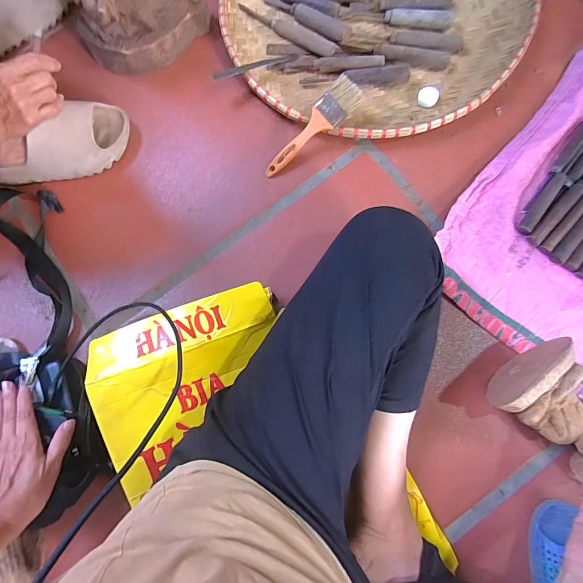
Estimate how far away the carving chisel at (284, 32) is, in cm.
58.9
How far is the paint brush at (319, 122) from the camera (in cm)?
54.5
